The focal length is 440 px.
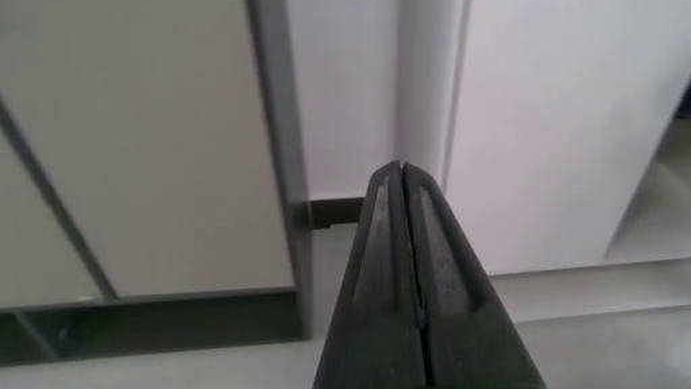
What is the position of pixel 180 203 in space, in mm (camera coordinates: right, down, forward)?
(-162, 9, 440)

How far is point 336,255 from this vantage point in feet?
2.44

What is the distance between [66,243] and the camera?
46.4 centimetres

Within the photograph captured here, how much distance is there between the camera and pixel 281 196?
0.44 metres

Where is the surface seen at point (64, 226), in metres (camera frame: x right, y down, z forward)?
(-0.279, 0.032, 0.448)

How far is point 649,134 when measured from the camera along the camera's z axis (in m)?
0.42

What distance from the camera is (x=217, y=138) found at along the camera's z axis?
15.55 inches

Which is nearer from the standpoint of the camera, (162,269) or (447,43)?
(447,43)

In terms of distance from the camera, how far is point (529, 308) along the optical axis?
2.003 feet

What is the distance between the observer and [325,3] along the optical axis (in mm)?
565

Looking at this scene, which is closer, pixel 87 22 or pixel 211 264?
pixel 87 22

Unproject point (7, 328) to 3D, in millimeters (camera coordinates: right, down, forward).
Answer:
(-448, 179, 600)

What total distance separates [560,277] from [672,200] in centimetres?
19.6

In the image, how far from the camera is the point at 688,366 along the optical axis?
0.56 m

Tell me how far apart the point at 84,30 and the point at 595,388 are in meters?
0.67

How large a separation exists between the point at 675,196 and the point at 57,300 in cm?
83.4

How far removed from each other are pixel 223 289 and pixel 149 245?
10.2 cm

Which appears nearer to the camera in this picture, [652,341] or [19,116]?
[19,116]

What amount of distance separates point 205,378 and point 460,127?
454 millimetres

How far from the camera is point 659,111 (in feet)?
1.31

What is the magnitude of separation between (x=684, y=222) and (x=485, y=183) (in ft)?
1.18
